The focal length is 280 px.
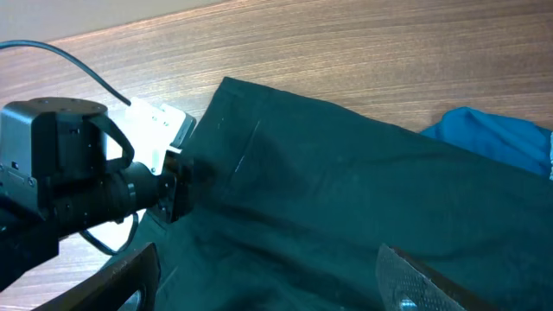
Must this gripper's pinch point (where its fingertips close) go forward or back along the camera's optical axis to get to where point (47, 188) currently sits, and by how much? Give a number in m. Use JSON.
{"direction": "forward", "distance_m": 0.128}

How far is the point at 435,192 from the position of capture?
0.350 m

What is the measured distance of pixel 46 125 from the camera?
0.212 meters

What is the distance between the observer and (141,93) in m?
0.495

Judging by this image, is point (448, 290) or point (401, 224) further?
point (401, 224)

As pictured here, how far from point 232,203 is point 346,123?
0.202 metres

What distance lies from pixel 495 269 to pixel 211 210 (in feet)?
1.178

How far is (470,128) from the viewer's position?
1.149ft

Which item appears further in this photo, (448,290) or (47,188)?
(47,188)

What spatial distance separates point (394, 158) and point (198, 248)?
29.9 centimetres

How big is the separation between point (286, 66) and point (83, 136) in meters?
0.308

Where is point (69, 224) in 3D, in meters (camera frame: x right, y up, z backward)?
(-0.177, -0.060, -0.240)

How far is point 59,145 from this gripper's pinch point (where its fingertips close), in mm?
219

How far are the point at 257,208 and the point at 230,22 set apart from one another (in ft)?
1.079

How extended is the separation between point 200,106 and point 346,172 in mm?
256

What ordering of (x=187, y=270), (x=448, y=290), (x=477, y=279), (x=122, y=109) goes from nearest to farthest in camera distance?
(x=448, y=290) < (x=477, y=279) < (x=187, y=270) < (x=122, y=109)

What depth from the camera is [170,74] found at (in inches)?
19.40

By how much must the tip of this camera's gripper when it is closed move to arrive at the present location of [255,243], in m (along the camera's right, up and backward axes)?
(-0.025, -0.087, -0.291)

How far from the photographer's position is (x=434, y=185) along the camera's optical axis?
352 millimetres

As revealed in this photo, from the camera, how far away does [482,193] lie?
1.102ft

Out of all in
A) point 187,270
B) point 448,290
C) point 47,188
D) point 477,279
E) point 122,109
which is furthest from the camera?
point 122,109

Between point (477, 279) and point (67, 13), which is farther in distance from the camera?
point (67, 13)

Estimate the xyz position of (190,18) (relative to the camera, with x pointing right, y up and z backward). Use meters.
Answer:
(-0.154, 0.252, -0.516)

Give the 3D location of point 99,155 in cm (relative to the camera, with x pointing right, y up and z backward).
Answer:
(-15.6, -0.1, -25.0)

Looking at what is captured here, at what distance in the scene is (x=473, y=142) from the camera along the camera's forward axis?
1.146 feet

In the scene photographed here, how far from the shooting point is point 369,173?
37.6 centimetres

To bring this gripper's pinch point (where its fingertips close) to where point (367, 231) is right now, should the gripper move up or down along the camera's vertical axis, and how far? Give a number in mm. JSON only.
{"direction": "down", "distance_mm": 65}
